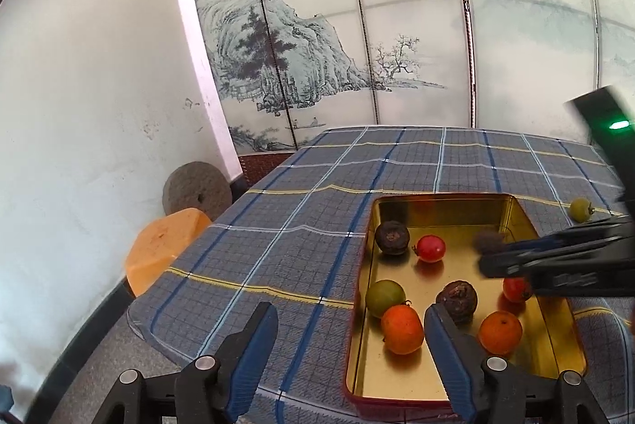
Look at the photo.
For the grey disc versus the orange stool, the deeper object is the grey disc.
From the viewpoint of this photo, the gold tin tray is 201 mm away.
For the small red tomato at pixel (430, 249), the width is 31 mm.
